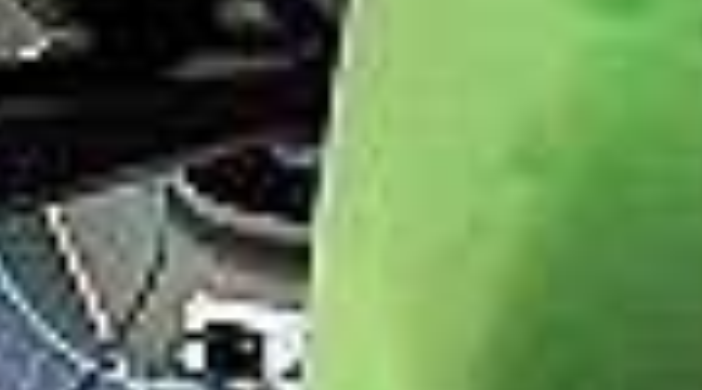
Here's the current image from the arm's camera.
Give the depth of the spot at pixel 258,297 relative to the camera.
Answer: roughly 42.5 centimeters
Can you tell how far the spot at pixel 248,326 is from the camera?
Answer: roughly 42.5 centimeters
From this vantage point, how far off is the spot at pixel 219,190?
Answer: roughly 41.1 centimeters
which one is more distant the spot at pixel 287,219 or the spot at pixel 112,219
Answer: the spot at pixel 112,219
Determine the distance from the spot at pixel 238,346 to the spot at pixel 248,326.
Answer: roughly 1.1 centimeters
